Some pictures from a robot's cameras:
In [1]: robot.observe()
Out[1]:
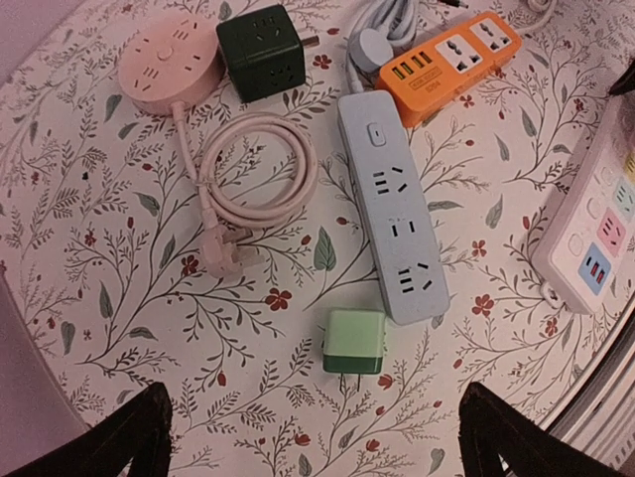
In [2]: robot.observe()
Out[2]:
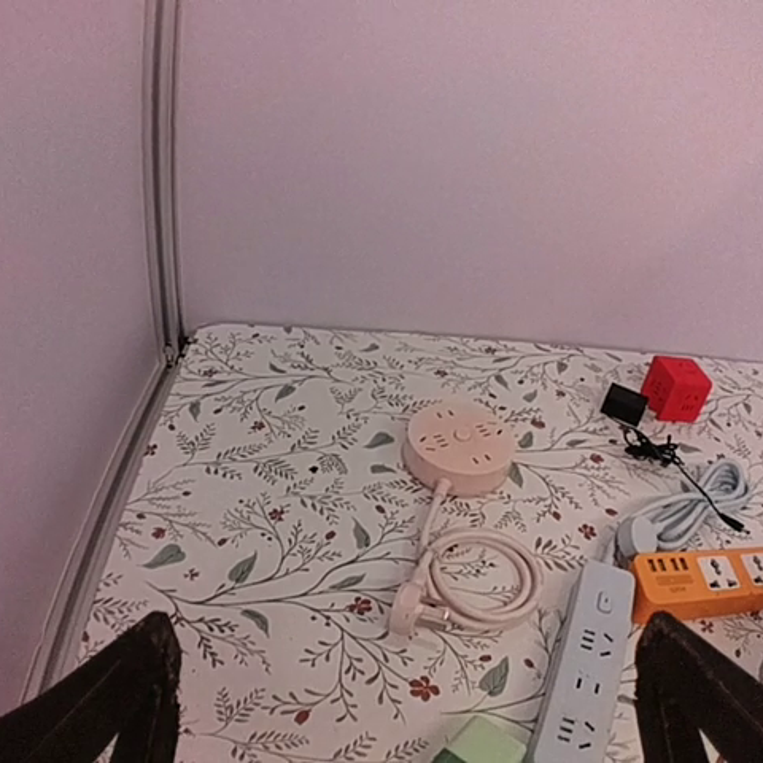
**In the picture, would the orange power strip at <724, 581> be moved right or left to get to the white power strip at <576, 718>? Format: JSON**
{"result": "left"}

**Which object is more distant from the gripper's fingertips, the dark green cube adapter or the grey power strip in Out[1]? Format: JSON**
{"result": "dark green cube adapter"}

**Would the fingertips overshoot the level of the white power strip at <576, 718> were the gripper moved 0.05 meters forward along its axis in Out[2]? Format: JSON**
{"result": false}

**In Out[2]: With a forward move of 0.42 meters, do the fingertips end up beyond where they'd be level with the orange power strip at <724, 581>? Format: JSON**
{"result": true}

